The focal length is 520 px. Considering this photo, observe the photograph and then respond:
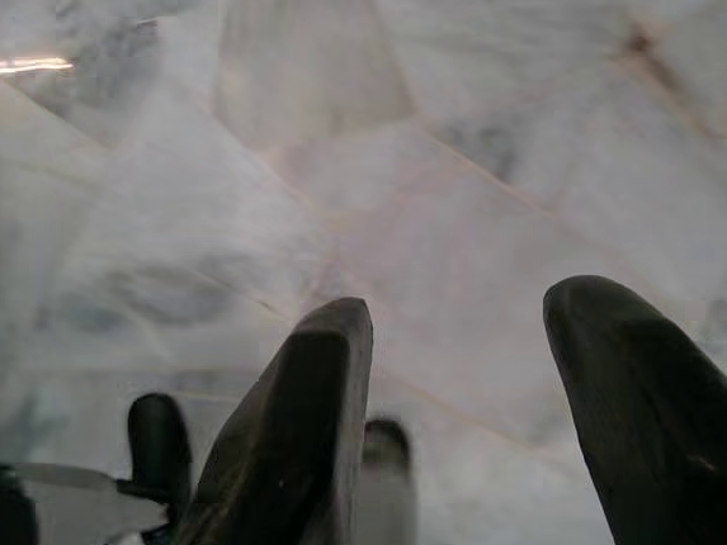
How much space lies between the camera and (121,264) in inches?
27.31

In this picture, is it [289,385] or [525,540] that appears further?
[525,540]

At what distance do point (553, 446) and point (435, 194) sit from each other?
34.7 cm

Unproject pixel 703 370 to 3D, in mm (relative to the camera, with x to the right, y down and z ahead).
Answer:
(43, 12, 63)

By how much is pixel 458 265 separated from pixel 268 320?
0.253 m

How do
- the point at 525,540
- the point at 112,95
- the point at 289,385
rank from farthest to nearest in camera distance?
the point at 112,95 > the point at 525,540 > the point at 289,385

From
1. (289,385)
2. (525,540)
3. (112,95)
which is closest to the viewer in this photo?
(289,385)

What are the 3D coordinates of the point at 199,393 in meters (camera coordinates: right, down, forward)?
(-0.208, 0.155, 0.663)

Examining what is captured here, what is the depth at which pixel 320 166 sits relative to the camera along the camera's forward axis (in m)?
0.679

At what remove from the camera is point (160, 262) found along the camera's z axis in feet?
2.250

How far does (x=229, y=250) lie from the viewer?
0.678 metres

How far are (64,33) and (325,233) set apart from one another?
1.558ft

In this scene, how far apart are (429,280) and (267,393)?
59.4cm

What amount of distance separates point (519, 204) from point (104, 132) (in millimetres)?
569

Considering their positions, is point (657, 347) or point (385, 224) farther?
point (385, 224)

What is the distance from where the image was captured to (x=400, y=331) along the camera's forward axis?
0.649m

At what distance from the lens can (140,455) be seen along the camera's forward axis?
579 mm

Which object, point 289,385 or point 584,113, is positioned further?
point 584,113

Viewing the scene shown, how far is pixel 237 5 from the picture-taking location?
71.5 cm

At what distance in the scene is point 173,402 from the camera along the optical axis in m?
0.575

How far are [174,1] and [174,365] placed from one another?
501 mm

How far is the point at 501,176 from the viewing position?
65.7 cm

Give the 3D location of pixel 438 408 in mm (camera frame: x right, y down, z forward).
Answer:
(93, 169, 635)
